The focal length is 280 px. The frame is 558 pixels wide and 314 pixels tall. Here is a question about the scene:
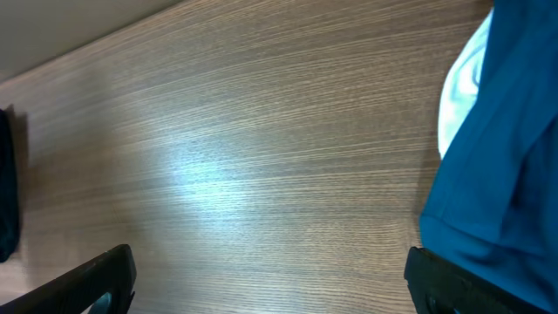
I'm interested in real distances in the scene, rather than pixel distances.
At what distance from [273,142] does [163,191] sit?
16.1cm

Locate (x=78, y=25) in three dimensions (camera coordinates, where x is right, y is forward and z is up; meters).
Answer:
(-0.272, 0.383, 0.179)

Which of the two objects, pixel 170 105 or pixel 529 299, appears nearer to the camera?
pixel 529 299

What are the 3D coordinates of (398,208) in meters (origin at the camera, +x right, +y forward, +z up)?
(0.109, 0.254, -0.048)

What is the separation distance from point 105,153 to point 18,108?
24.0 cm

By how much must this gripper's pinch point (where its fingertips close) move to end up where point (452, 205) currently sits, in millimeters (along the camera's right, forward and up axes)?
(138, 123, -4)

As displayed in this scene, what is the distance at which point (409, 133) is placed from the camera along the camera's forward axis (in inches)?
9.96

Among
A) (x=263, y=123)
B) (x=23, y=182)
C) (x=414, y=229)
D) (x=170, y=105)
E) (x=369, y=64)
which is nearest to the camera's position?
(x=414, y=229)

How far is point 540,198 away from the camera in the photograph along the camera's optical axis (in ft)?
0.632

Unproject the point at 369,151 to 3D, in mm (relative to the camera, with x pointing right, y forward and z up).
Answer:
(87, 265, 4)

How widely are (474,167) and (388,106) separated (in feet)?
0.285

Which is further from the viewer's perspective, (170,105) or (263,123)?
(170,105)

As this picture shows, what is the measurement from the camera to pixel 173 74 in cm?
36.0

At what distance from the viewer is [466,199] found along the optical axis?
0.694 ft

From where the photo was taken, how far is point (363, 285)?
0.262m

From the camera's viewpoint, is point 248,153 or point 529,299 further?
point 248,153

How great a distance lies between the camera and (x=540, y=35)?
18.4 centimetres

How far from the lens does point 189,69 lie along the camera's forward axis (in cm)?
35.0

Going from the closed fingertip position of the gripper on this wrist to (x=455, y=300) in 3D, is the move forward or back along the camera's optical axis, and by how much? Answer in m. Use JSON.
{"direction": "back", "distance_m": 0.023}

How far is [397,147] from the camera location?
0.256m

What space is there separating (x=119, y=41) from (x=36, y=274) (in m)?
0.392

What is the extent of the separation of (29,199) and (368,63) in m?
0.561

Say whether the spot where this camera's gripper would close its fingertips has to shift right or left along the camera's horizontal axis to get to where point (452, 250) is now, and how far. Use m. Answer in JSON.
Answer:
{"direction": "right", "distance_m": 0.138}

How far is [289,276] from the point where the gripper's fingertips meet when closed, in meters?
0.214

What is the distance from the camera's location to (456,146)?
21.6cm

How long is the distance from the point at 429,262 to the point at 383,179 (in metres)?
0.185

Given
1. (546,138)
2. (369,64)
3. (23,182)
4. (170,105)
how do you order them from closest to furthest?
1. (546,138)
2. (369,64)
3. (170,105)
4. (23,182)
